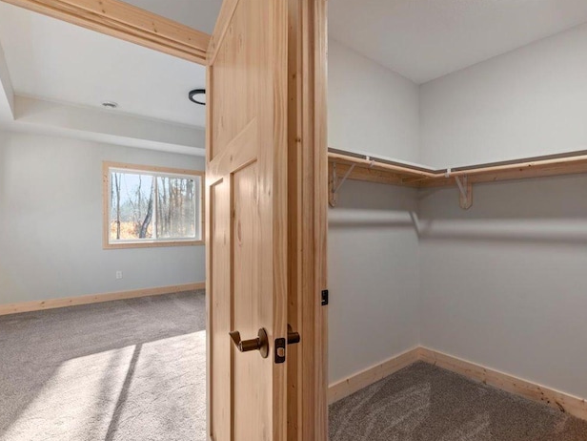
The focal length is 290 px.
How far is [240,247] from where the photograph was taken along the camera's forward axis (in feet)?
3.10

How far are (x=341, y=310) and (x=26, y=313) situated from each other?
422 centimetres

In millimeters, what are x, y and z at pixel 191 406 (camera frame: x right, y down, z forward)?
(-693, 1255, 1952)

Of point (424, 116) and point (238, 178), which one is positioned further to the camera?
point (424, 116)

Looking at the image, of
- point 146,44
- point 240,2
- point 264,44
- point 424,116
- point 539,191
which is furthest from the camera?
point 424,116

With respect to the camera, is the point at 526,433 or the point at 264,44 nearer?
the point at 264,44

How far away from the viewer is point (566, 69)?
77.4 inches

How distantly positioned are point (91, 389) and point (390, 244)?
251 centimetres

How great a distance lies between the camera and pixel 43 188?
13.0 ft

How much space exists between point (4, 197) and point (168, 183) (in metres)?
2.10

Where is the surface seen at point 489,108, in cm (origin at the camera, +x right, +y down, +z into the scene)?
(153, -87, 230)

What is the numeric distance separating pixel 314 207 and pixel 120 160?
4.58 meters

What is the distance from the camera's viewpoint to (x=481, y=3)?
1.72 metres

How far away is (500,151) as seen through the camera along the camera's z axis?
2258 millimetres

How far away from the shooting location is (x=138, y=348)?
2778 mm

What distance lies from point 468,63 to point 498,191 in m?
1.05

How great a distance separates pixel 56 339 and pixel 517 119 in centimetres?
461

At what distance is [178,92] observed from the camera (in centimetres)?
338

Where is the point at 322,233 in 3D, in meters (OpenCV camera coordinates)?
(0.10, 0.05, 1.04)

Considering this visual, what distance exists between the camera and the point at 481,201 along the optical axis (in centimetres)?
233

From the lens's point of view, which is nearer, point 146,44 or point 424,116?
point 146,44

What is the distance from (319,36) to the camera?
3.28 ft

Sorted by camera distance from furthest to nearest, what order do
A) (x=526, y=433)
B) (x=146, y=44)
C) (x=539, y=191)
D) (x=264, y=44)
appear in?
(x=539, y=191)
(x=526, y=433)
(x=146, y=44)
(x=264, y=44)
